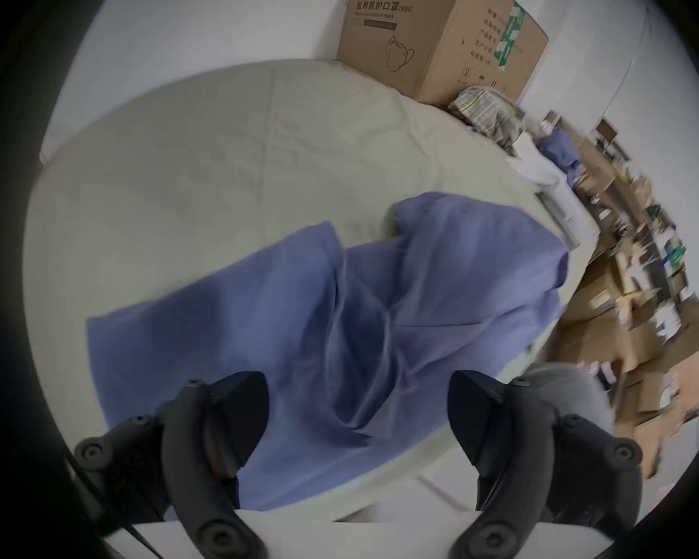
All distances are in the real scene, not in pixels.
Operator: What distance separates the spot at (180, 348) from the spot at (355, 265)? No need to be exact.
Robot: approx. 15 cm
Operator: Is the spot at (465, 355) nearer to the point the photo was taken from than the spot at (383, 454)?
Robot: no
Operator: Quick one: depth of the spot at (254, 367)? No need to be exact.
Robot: approx. 13 cm
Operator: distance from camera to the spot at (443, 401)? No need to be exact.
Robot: approx. 14 cm
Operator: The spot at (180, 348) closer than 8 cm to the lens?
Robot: no
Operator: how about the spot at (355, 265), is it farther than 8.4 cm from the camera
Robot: yes
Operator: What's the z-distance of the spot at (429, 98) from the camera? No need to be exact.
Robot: approx. 48 cm
